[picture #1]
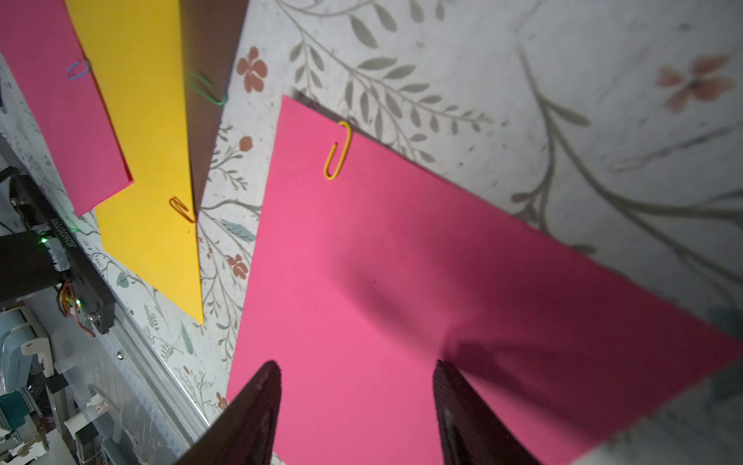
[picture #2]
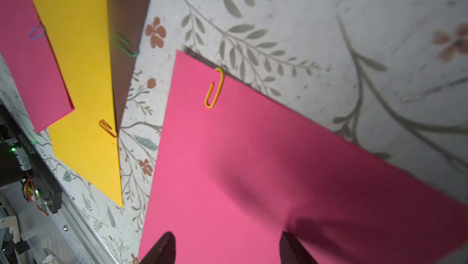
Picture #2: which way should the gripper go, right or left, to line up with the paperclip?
left

